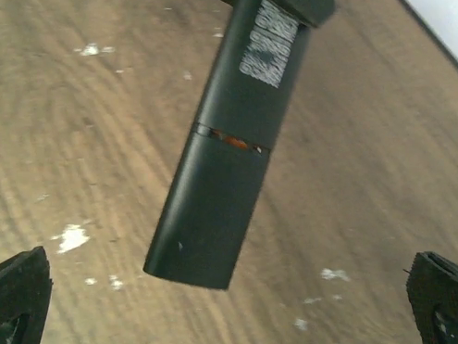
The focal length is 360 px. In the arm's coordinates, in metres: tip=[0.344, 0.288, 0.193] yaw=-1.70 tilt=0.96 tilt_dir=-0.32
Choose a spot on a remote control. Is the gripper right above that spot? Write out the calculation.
Remote control: at (237, 154)
Going straight down, the gripper lands at: (171, 311)
Error right in the picture ≈ 0.009 m
Error up in the picture ≈ 0.055 m
Picture right, in the arm's axes = (cos(yaw), sin(yaw)) = (cos(-1.70), sin(-1.70)) = (-0.129, -0.992)
Picture up, in the arm's axes = (-sin(yaw), cos(yaw)) = (0.992, -0.129)
Move = error right · picture right + error up · picture up = 0.009 · (-0.129, -0.992) + 0.055 · (0.992, -0.129) = (0.053, -0.016) m
Target = tip + move = (0.344, 0.288) + (0.053, -0.016) = (0.397, 0.272) m
Length of the move = √(0.053² + (-0.016)²) = 0.055 m
Lined up (within 0.02 m)? 0.055 ≥ 0.02, so no
